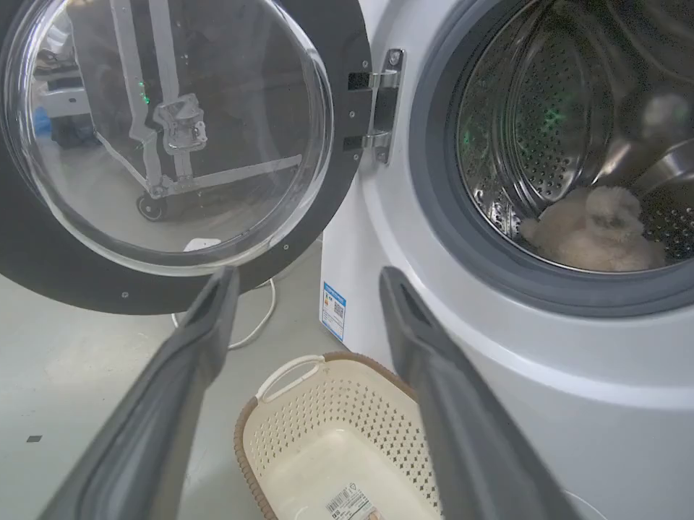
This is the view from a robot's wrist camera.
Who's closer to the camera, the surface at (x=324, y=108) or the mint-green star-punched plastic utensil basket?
no mint-green star-punched plastic utensil basket visible
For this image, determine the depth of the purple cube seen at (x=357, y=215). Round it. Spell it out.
no purple cube visible
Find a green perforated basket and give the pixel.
not found
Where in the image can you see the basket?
(x=301, y=405)
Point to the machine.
(x=561, y=375)
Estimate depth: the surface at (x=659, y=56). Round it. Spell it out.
fifty-four centimetres
